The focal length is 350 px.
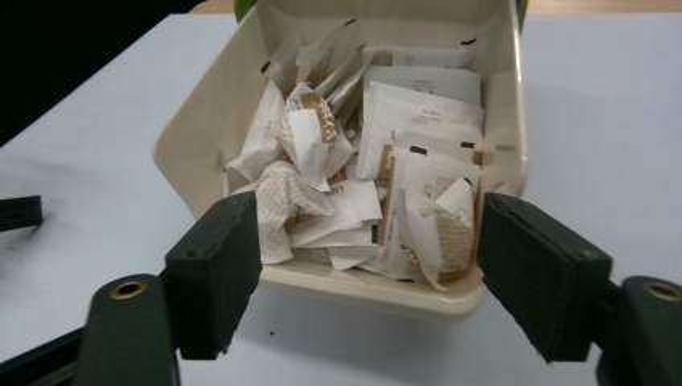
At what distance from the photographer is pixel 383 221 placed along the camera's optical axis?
17.0 centimetres

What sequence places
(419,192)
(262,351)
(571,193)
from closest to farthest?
(419,192) → (262,351) → (571,193)

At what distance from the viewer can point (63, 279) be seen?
9.73 inches

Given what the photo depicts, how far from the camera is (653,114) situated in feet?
0.80

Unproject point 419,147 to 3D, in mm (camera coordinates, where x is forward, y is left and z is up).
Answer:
(165, -37, 21)

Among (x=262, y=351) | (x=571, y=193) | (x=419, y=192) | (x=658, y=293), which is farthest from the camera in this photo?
(x=571, y=193)

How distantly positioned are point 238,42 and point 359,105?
7.5cm

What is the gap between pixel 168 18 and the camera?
1.680 ft

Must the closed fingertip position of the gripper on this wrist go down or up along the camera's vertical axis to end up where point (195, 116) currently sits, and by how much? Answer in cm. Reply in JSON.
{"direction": "up", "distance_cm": 4.1}

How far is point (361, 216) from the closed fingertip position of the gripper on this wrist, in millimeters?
59

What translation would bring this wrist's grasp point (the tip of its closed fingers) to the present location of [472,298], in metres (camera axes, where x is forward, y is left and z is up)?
(0.022, -0.042, -0.034)

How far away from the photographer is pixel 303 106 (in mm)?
184

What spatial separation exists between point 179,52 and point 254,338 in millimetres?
384

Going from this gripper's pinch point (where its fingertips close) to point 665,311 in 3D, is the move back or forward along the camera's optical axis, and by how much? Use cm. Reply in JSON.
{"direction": "back", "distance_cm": 5.5}

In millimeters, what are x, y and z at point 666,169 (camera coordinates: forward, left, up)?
(217, -204, 14)

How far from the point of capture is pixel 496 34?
0.18 meters

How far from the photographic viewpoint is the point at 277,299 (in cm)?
20.9

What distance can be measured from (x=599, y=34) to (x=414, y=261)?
306mm

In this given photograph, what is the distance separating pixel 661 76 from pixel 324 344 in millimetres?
317

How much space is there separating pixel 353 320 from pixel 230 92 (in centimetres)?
13.8

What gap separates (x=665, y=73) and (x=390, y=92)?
0.809 ft

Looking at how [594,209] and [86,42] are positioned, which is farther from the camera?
[86,42]

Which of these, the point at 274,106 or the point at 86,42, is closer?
the point at 274,106

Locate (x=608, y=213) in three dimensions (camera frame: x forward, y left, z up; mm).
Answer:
(206, -159, -12)

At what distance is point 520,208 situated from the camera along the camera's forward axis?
8.7 cm

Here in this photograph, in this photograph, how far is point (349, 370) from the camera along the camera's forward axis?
0.18 m

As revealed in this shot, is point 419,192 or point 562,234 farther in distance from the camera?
point 419,192
